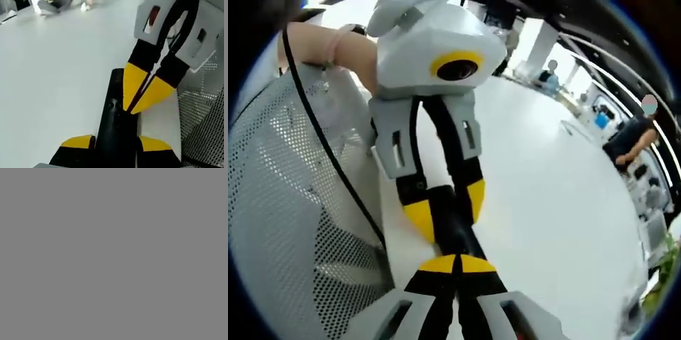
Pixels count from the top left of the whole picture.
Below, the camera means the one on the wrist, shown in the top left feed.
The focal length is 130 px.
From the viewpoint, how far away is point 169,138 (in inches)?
5.01

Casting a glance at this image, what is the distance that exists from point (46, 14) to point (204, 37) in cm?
59.1

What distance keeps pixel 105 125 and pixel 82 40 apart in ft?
0.72

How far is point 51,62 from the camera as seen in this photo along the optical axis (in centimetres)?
23.5

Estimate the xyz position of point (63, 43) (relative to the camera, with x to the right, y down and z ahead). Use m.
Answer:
(-0.114, -0.091, 0.285)

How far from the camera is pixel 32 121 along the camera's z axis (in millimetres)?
145

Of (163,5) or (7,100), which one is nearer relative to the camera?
(163,5)

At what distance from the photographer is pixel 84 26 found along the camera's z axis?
36.2 cm

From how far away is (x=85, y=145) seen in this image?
0.306 ft

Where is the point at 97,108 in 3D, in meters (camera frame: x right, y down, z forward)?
(-0.018, 0.030, 0.162)

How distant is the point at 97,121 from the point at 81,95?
0.04m

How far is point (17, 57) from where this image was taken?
25.6 centimetres

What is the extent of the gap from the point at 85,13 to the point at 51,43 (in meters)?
0.26

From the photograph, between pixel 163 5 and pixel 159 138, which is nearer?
pixel 163 5

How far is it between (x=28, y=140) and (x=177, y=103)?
0.19 meters

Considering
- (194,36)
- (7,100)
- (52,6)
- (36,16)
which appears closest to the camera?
(194,36)

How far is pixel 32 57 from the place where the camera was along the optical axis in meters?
0.25

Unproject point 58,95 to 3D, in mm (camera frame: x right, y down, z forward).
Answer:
(-76, 18, 177)

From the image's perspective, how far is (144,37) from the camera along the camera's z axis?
105 mm

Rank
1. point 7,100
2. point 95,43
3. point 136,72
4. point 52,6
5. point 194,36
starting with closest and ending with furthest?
point 194,36 < point 136,72 < point 7,100 < point 95,43 < point 52,6

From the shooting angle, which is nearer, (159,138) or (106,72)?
(159,138)

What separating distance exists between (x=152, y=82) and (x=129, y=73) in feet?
0.07

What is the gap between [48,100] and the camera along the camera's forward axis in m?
0.17
